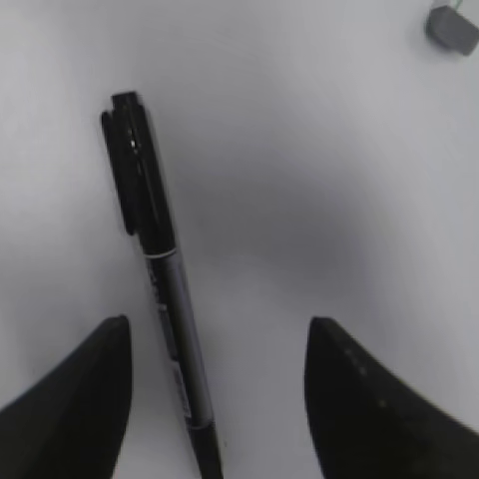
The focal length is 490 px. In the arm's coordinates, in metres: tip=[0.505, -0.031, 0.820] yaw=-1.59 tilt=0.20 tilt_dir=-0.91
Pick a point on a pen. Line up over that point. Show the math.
Pen: at (126, 132)
Spot straight below the gripper: (196, 297)
Offset right in the picture ≈ -0.021 m
Offset up in the picture ≈ 0.055 m
Picture right, in the arm's axes = (cos(yaw), sin(yaw)) = (cos(-1.59), sin(-1.59)) = (-0.019, -1.000)
Picture up, in the arm's axes = (-sin(yaw), cos(yaw)) = (1.000, -0.019)
Move = offset right × picture right + offset up × picture up = -0.021 × (-0.019, -1.000) + 0.055 × (1.000, -0.019) = (0.055, 0.020) m
Target = tip + move = (0.505, -0.031) + (0.055, 0.020) = (0.560, -0.011) m
Length of the move = √(0.055² + 0.020²) = 0.059 m
Lined up before the move (within 0.02 m)? 0.059 ≥ 0.02, so no
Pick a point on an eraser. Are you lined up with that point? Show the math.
Eraser: at (459, 22)
Spot straight below the gripper: (196, 297)
Offset right in the picture ≈ 0.077 m
Offset up in the picture ≈ 0.087 m
Picture right, in the arm's axes = (cos(yaw), sin(yaw)) = (cos(-1.59), sin(-1.59)) = (-0.019, -1.000)
Picture up, in the arm's axes = (-sin(yaw), cos(yaw)) = (1.000, -0.019)
Move = offset right × picture right + offset up × picture up = 0.077 × (-0.019, -1.000) + 0.087 × (1.000, -0.019) = (0.086, -0.079) m
Target = tip + move = (0.505, -0.031) + (0.086, -0.079) = (0.591, -0.110) m
Length of the move = √(0.086² + (-0.079)²) = 0.117 m
Lined up (within 0.02 m)? 0.117 ≥ 0.02, so no
